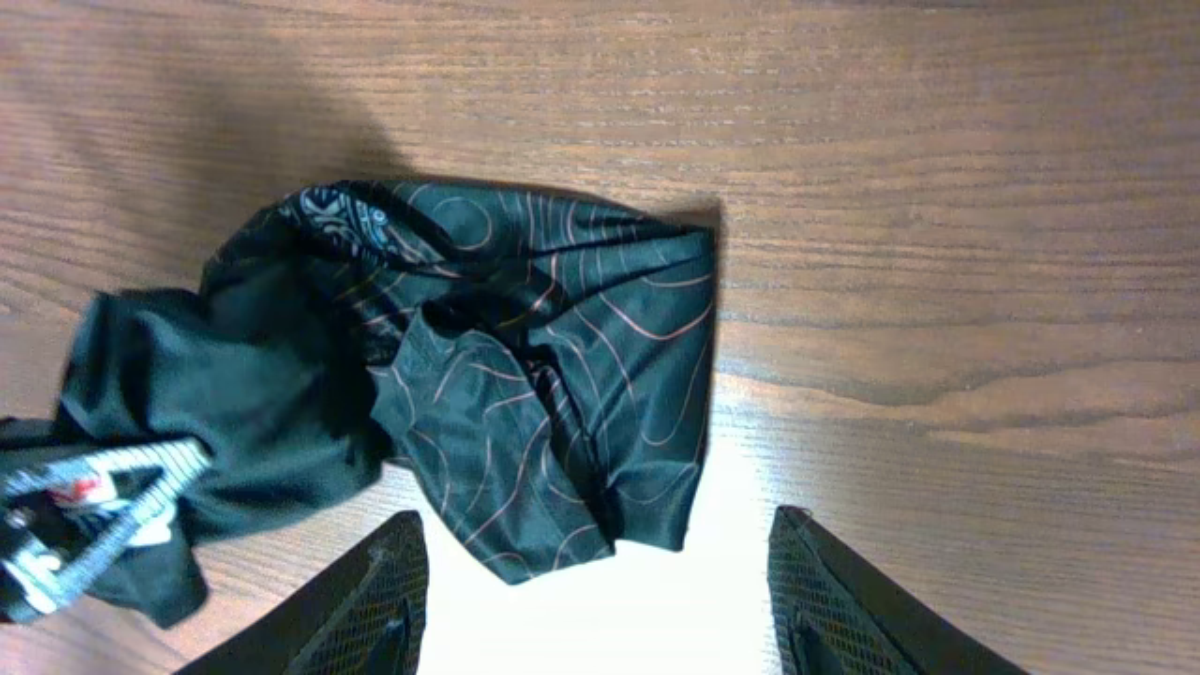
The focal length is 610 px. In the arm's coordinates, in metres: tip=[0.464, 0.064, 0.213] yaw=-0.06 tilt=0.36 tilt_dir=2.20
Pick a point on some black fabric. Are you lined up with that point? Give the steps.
Black fabric: pixel (456, 329)
Where the gripper would land: (697, 342)
Error right in the picture ~ -0.123 m
Error up in the picture ~ 0.004 m
Picture right, in the arm's axes = (cos(yaw), sin(yaw)) = (cos(-0.06), sin(-0.06)) = (0.998, -0.060)
Picture up, in the arm's axes = (-sin(yaw), cos(yaw)) = (0.060, 0.998)
Move = error right * picture right + error up * picture up = -0.123 * (0.998, -0.060) + 0.004 * (0.060, 0.998) = (-0.123, 0.011) m
Target = tip + move = (0.464, 0.064) + (-0.123, 0.011) = (0.341, 0.075) m
Distance to move = sqrt((-0.123)**2 + 0.011**2) = 0.123 m
Lined up (within 0.02 m)? 0.123 >= 0.02, so no
